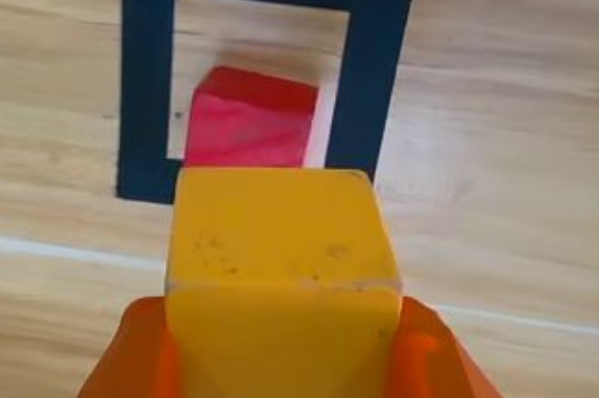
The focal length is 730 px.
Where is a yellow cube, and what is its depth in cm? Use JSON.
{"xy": [282, 280], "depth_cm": 12.5}
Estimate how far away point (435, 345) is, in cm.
12.3
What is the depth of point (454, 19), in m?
0.249
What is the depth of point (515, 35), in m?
0.249
